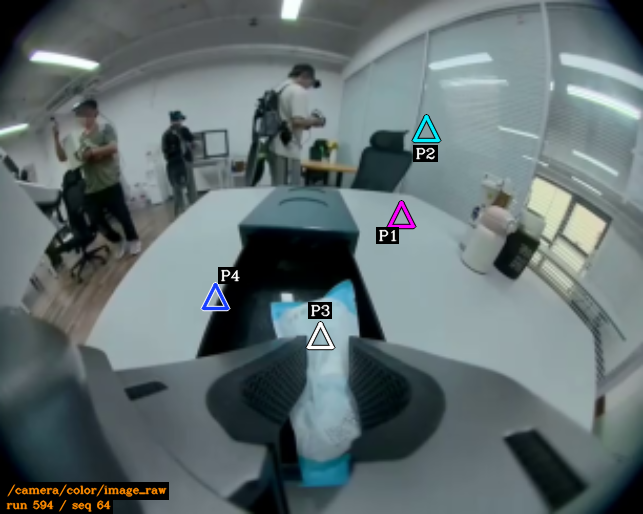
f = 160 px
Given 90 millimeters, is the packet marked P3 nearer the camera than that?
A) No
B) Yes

A)

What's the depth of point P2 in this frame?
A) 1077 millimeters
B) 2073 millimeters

A)

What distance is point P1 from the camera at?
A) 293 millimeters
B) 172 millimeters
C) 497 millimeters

C)

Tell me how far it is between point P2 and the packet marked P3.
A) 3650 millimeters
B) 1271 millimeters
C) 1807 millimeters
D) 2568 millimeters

C)

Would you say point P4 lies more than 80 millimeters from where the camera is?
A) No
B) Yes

B)

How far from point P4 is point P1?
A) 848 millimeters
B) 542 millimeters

B)

